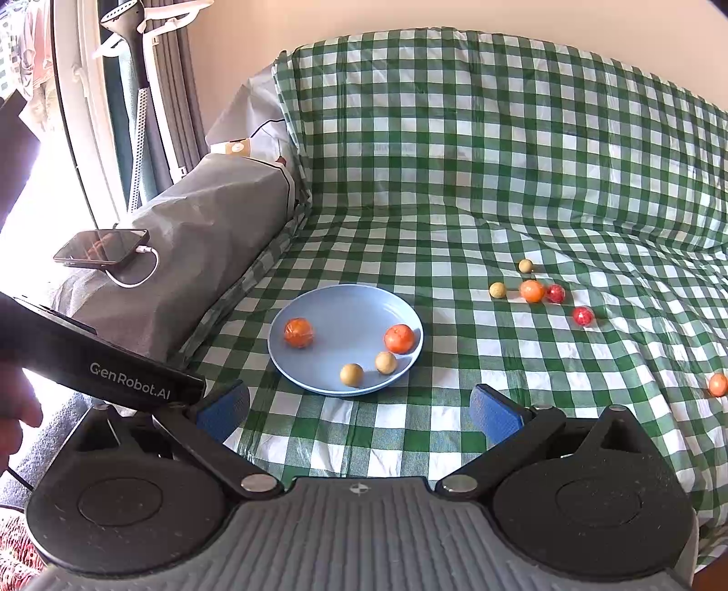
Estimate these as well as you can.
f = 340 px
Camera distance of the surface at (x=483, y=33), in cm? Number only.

53.6

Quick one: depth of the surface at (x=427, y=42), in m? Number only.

0.570

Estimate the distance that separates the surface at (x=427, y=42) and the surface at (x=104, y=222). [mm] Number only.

1161

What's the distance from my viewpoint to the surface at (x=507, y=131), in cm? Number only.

60.8

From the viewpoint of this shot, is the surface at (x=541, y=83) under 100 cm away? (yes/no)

Yes

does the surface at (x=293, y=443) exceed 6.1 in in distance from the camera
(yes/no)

Yes

